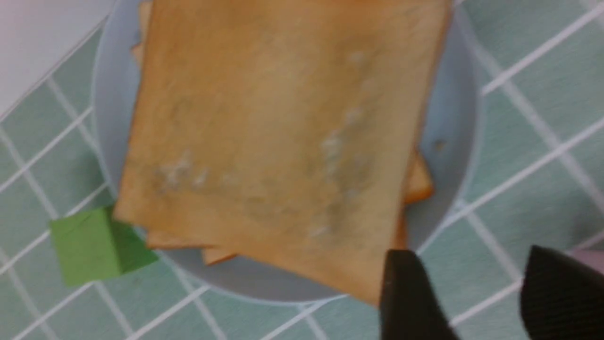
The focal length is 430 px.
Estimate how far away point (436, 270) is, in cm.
20.0
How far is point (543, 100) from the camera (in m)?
0.187
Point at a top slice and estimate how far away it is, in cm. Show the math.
Location: (273, 132)
Opposite edges: (138, 94), (413, 152)
Span in pixels = sqrt((413 - 138)^2 + (152 - 94)^2) = 281 px
Real span: about 11.2 cm
Distance from the camera = focal length * real span / span in pixels = 430 * 11.2 / 281 = 17.1 cm
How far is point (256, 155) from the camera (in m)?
0.161
